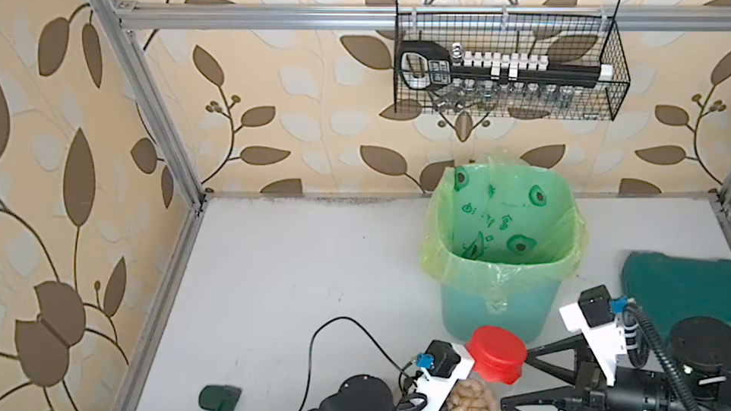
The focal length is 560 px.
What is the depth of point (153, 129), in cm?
109.9
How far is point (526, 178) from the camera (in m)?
0.917
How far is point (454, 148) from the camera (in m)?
1.164
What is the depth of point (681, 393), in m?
0.433
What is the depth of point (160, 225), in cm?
108.9
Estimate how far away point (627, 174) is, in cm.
121.8
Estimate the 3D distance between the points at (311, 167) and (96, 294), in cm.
48.0
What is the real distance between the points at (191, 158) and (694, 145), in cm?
105.9
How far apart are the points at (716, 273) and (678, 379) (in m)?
0.709
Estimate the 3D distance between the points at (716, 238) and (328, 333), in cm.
89.4
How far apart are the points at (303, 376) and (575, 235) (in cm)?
43.4
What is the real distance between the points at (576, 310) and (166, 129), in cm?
92.1
